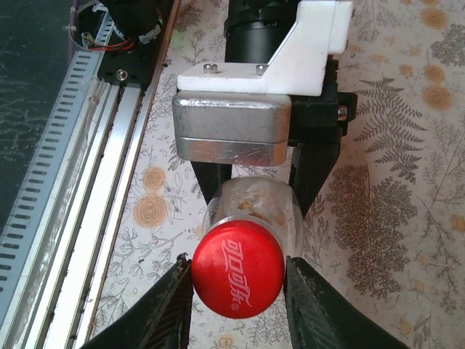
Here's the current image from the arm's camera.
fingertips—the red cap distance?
~0.8 cm
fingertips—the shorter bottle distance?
~1.7 cm
